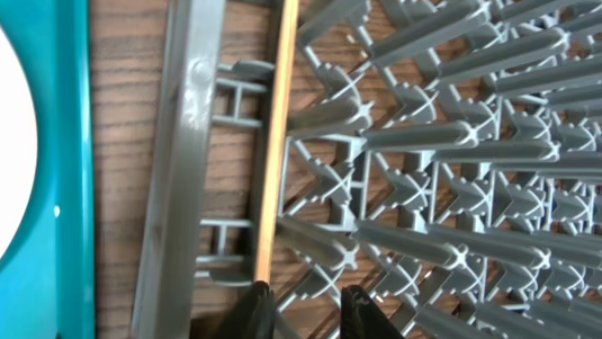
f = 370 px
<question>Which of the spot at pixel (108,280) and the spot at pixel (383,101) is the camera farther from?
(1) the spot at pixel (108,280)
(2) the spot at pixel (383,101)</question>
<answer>(2) the spot at pixel (383,101)</answer>
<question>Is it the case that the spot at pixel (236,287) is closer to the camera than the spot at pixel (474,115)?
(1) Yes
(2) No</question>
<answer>(1) Yes</answer>
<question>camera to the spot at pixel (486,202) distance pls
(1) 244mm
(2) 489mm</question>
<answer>(1) 244mm</answer>
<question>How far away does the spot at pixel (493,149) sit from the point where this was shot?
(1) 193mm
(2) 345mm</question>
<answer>(1) 193mm</answer>
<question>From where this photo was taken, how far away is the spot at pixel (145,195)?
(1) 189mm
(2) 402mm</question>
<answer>(1) 189mm</answer>
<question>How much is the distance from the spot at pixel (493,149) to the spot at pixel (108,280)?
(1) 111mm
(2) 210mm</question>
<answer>(2) 210mm</answer>
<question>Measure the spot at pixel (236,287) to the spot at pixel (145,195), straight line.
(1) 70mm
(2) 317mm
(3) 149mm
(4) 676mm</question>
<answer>(1) 70mm</answer>
